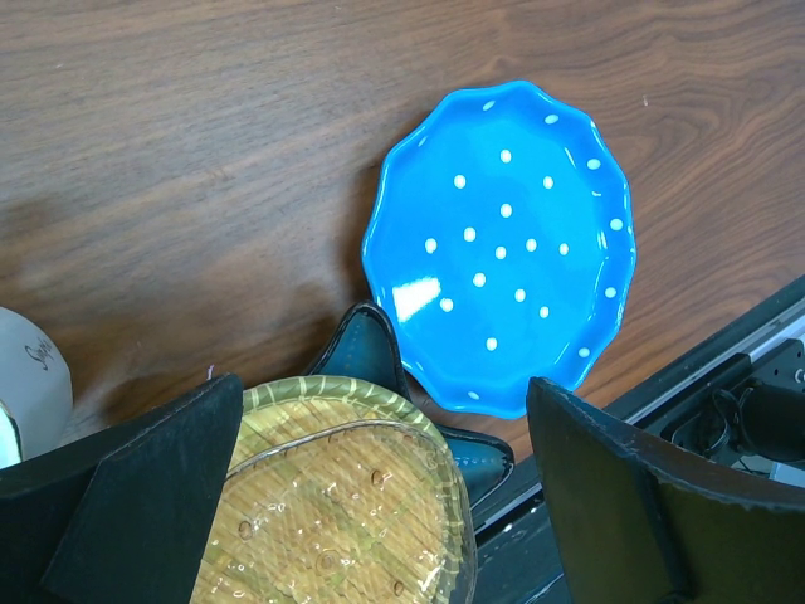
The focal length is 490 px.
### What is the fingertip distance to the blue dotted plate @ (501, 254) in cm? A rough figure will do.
18 cm

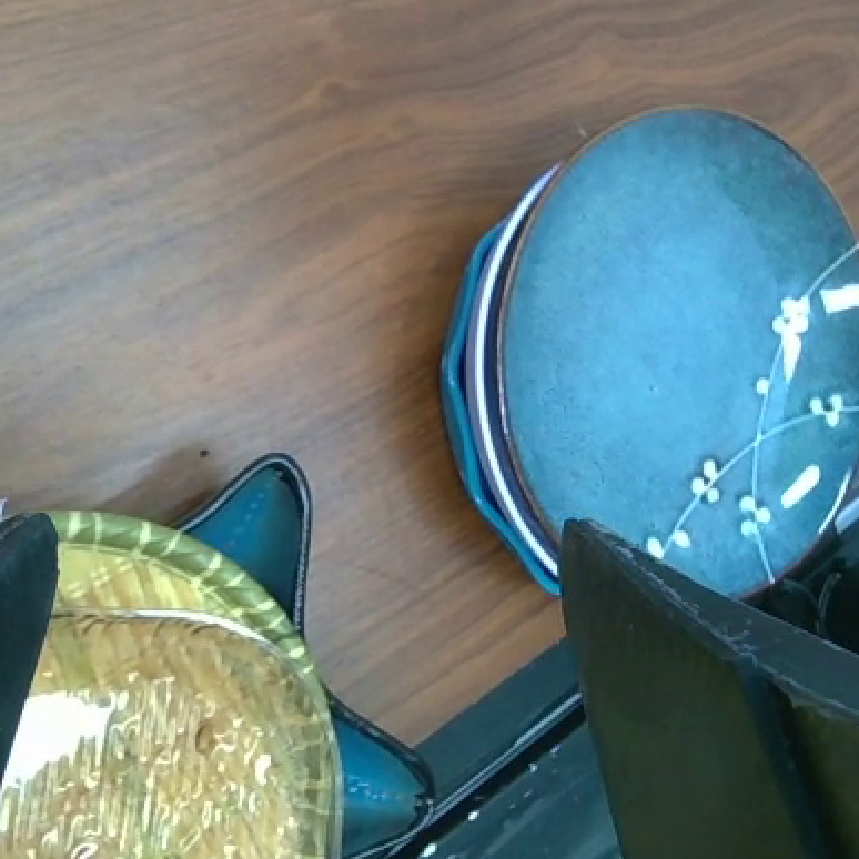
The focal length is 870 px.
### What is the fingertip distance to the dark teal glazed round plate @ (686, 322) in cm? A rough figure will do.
29 cm

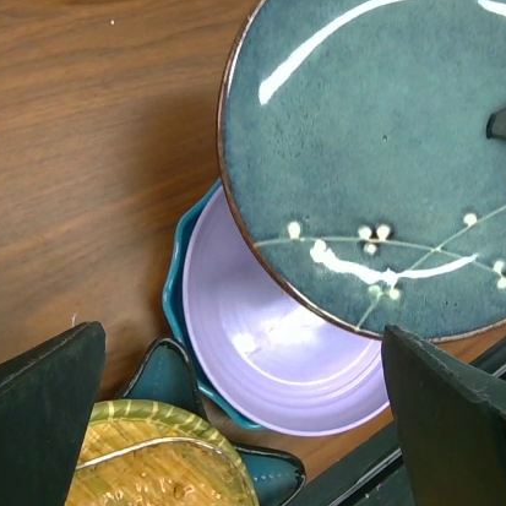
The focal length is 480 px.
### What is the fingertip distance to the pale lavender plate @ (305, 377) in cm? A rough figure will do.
21 cm

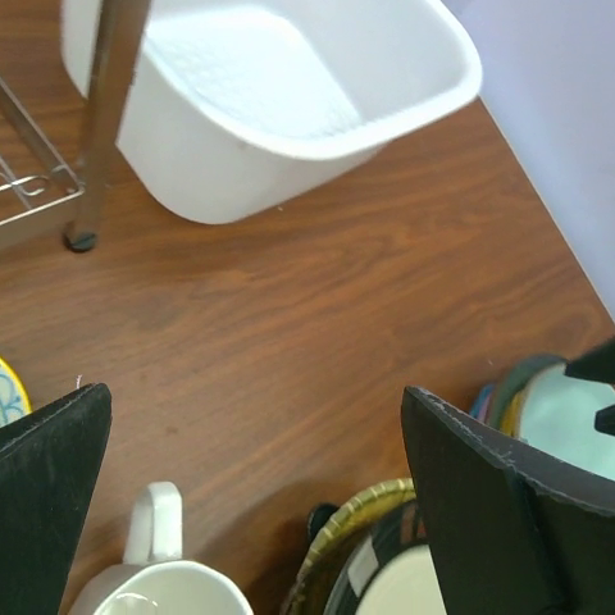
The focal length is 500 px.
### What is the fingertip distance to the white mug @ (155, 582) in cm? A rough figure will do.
14 cm

